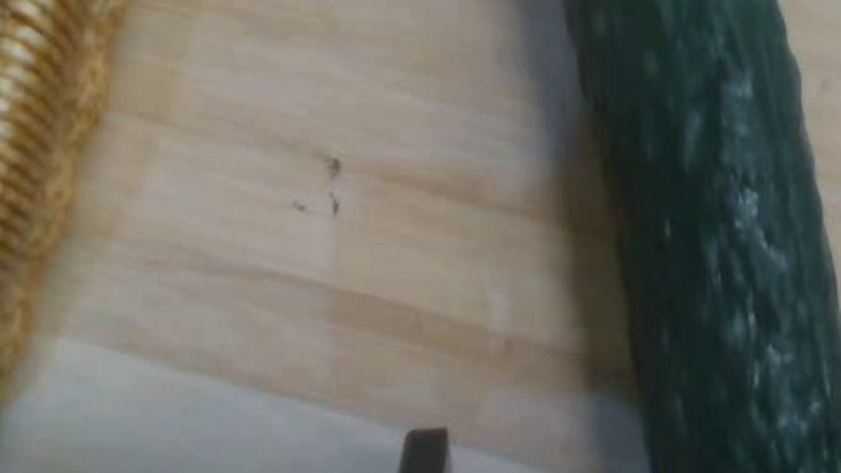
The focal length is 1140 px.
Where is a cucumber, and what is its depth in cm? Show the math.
Pixel: (689, 76)
Edges: (619, 234), (819, 196)
Size in the image = √((819 − 619)² + (234 − 196)²) = 204 px
True size ≈ 3.4 cm
Distance = focal length × true size / size in the image = 1140 × 3.4 / 204 = 19.0 cm
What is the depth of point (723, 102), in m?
0.185
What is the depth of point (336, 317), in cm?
23.1
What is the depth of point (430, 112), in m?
0.236
